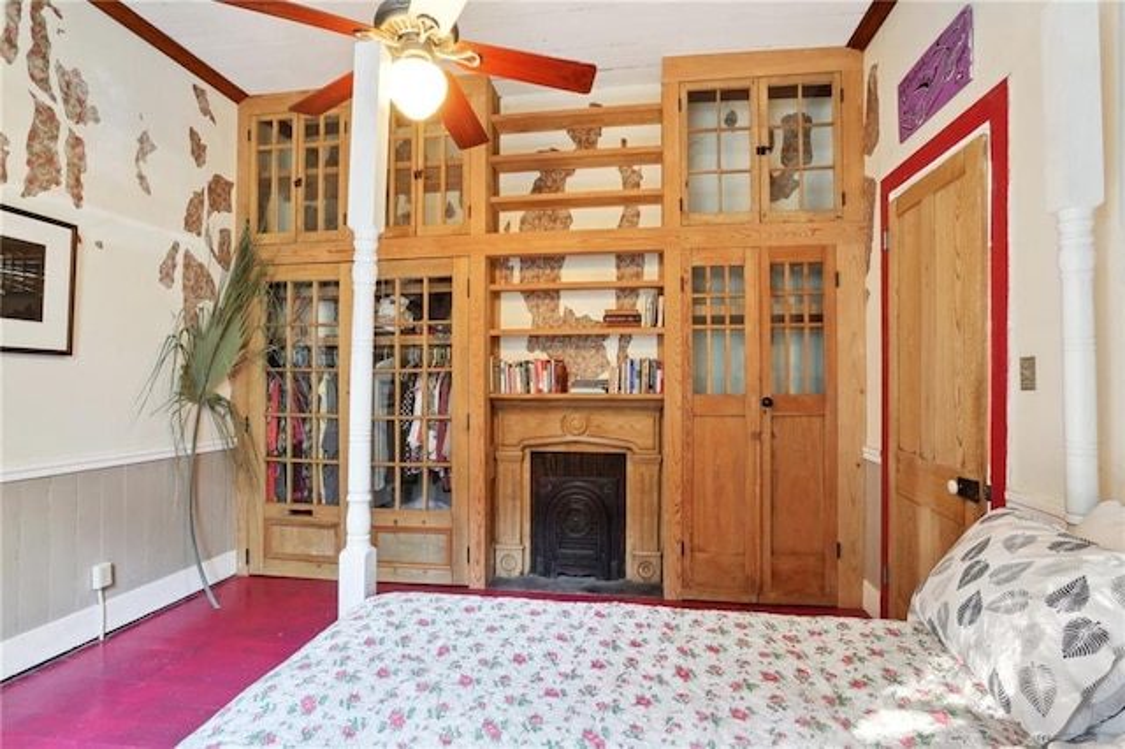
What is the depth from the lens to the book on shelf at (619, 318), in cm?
324.4
